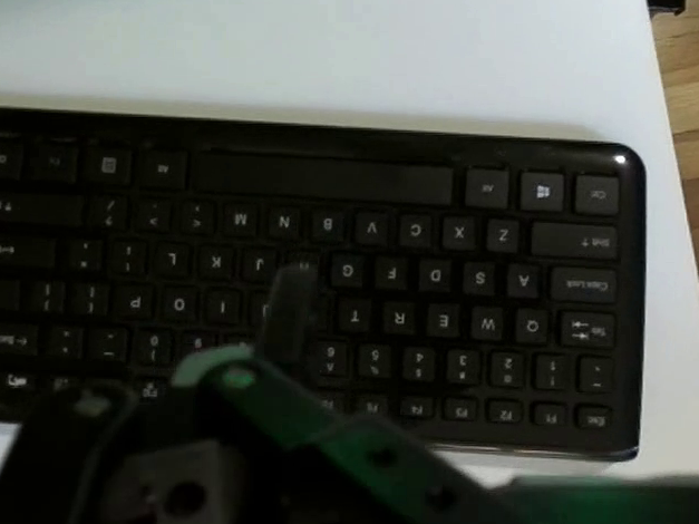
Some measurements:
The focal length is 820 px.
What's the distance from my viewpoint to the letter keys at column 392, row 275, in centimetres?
35.1 centimetres.
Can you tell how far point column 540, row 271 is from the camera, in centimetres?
34.8 centimetres.
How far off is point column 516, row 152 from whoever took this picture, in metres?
It's roughly 0.352 metres from the lens.
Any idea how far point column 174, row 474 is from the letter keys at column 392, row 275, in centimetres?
approx 24.2 centimetres
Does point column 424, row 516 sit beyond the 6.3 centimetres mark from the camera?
yep
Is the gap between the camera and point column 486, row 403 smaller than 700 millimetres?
yep
